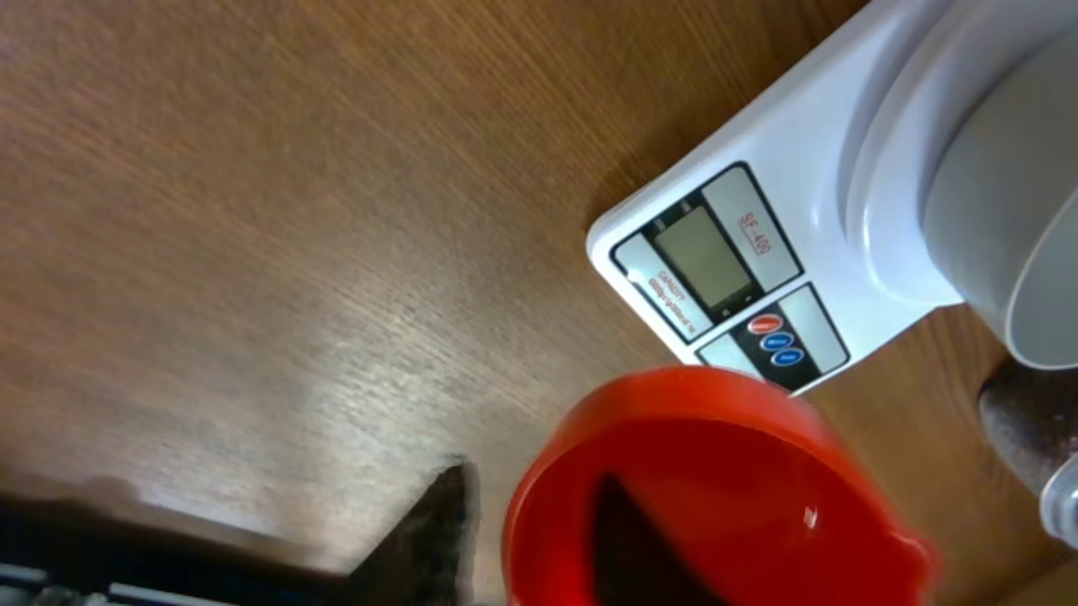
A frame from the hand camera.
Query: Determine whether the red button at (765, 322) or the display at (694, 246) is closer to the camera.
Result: The display
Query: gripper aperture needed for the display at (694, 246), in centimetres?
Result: 2.0 centimetres
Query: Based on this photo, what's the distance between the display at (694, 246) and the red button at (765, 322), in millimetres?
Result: 61 millimetres
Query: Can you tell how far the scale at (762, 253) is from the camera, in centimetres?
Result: 21.0 centimetres
